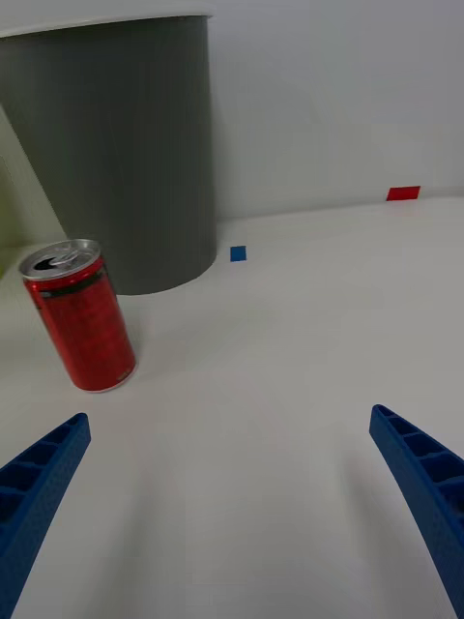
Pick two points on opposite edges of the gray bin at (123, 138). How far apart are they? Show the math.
Real size: about 16.5 cm
Edges: (30, 161), (210, 153)
Apparent size = sqrt((210 - 30)^2 + (161 - 153)^2) = 180 px
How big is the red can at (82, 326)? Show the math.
Real size: about 11.3 cm
Edges: (54, 244), (104, 390)
Apparent size = sqrt((104 - 54)^2 + (390 - 244)^2) = 154 px
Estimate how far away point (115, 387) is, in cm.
29.1
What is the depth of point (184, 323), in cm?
35.0
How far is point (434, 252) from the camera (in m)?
0.41
